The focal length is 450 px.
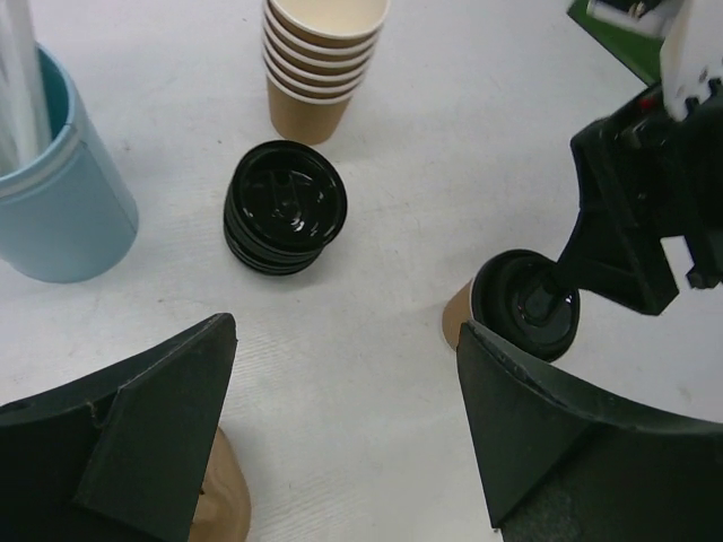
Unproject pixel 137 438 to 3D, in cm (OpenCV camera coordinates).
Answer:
(-4.3, 3.2, 8.5)

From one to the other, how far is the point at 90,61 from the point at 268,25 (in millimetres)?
213

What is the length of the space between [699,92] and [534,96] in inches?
14.76

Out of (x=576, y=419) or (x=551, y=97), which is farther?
(x=551, y=97)

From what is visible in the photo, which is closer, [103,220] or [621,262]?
[621,262]

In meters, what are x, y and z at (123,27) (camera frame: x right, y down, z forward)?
(-0.230, -0.242, 0.428)

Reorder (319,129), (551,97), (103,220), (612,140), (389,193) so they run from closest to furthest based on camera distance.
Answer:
1. (612,140)
2. (103,220)
3. (319,129)
4. (389,193)
5. (551,97)

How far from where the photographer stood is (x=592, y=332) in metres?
0.45

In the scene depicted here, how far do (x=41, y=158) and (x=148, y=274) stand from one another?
6.08 inches

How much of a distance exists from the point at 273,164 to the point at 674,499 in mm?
315

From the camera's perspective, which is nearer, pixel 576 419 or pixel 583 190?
pixel 576 419

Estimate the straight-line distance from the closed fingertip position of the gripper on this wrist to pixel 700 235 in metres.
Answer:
0.17

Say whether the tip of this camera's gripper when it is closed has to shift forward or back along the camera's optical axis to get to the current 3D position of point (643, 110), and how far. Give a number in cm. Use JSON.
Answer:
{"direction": "forward", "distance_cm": 4.4}

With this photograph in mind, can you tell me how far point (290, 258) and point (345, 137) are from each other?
17.9cm

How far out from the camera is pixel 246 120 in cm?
43.0

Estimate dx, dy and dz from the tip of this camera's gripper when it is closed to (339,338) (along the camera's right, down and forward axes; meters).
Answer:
(-0.012, 0.037, 0.239)

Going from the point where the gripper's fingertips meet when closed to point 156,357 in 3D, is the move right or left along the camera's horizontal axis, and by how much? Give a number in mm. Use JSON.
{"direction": "left", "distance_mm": 42}

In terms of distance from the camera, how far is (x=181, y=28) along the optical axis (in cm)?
44.3

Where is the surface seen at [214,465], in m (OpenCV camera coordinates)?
(-0.092, 0.120, 0.279)

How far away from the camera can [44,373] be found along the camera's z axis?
12.88 inches

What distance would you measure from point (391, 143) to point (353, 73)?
0.14 meters

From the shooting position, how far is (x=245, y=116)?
0.43 meters

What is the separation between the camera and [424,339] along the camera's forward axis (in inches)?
15.97

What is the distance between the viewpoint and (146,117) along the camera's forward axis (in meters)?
0.41

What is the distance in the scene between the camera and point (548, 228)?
0.48m

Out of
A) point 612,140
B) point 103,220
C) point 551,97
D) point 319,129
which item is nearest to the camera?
point 612,140

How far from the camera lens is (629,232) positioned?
21.5cm
